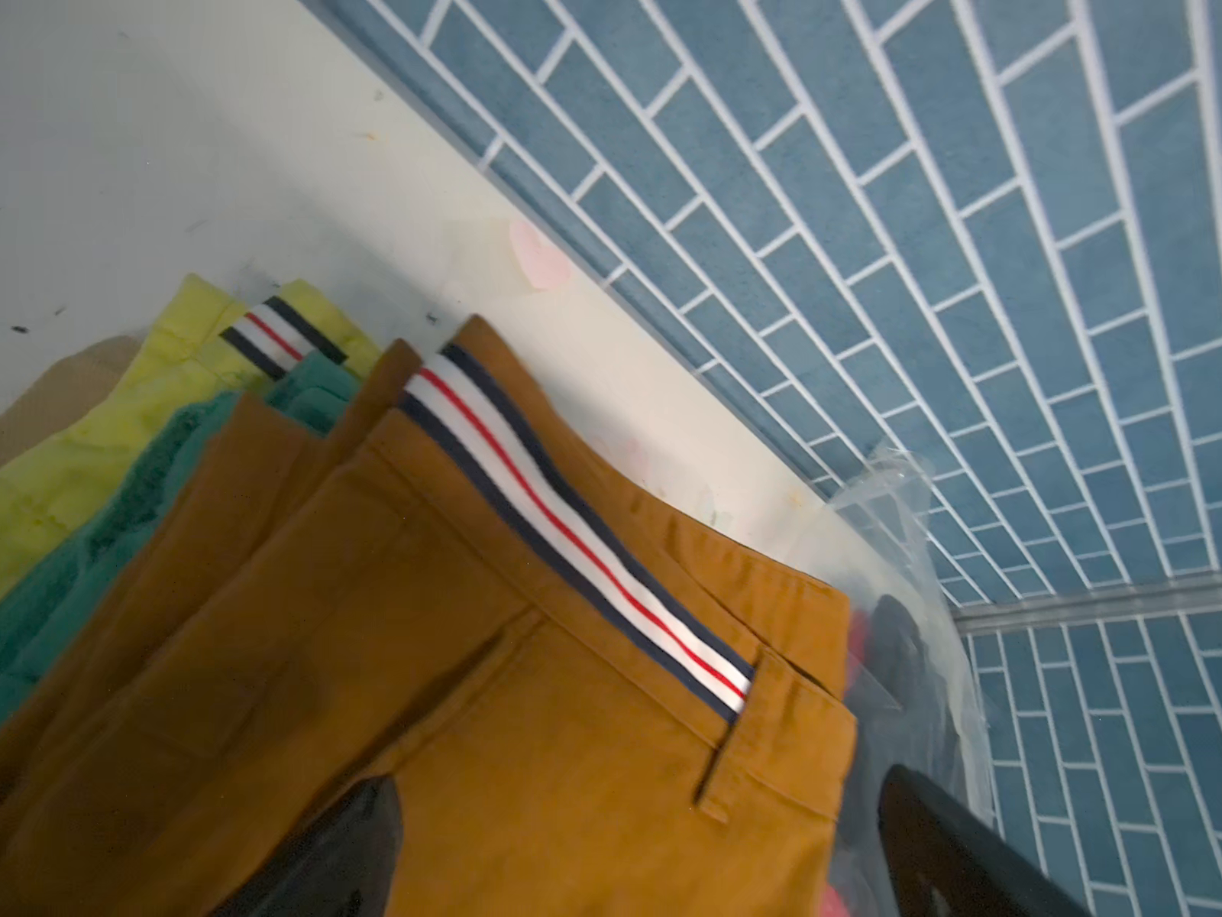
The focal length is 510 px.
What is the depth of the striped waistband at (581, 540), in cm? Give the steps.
Actual span ≈ 14.4 cm
Edges: (424, 367), (738, 714)
Apparent span = √((738 − 424)² + (714 − 367)²) = 468 px
Depth = focal length × actual span ÷ apparent span = 510 × 14.4 ÷ 468 = 15.7 cm
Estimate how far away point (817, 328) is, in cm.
44.4
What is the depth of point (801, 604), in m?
0.205
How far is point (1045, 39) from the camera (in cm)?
27.3
